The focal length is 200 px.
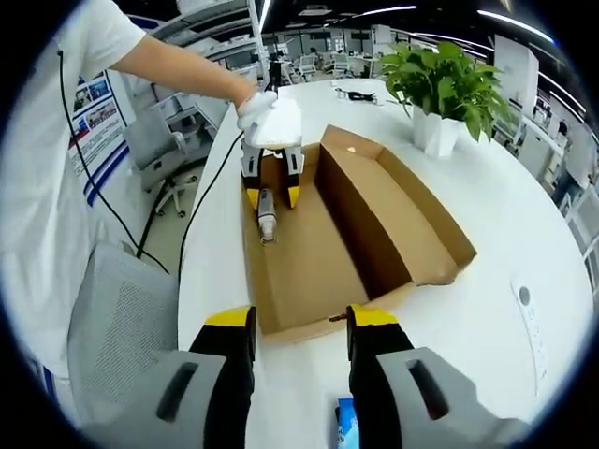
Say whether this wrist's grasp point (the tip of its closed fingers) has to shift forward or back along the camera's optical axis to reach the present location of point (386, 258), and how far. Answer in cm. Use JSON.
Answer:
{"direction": "forward", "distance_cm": 8.8}

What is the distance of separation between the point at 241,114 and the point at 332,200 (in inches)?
8.68

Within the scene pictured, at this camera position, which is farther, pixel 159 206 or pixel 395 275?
pixel 159 206

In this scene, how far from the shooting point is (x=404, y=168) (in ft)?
1.122

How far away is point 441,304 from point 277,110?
343 millimetres

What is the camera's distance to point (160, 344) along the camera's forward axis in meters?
0.207

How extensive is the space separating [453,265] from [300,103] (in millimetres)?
923

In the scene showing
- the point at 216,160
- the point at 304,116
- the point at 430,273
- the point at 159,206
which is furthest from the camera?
the point at 159,206

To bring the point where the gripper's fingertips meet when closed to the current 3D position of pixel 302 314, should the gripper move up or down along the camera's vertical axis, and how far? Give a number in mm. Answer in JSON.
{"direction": "down", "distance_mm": 68}

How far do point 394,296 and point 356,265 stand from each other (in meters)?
0.114

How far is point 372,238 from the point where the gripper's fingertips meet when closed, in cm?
14.5

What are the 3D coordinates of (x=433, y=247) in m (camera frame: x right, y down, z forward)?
(0.200, 0.040, 0.247)

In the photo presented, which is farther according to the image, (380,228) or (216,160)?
(216,160)

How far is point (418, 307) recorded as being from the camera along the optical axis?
22.1 centimetres

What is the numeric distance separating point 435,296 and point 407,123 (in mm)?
636

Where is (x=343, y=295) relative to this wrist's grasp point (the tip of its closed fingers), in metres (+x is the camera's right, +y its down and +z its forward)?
(0.045, 0.045, 0.122)

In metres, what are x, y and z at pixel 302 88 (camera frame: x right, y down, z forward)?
(0.012, -0.889, 1.107)

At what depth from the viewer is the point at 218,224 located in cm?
37.7

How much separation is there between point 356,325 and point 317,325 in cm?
9.3

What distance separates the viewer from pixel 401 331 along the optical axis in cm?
7.1

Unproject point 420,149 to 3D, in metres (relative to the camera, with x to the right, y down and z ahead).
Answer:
(0.345, -0.207, 0.466)

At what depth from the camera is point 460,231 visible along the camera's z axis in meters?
0.232

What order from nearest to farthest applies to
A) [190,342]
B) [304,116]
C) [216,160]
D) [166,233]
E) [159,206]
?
[190,342] → [216,160] → [304,116] → [166,233] → [159,206]

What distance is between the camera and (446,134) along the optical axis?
1.217 feet

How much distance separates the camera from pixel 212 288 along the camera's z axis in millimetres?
287

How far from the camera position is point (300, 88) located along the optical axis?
111.5 centimetres
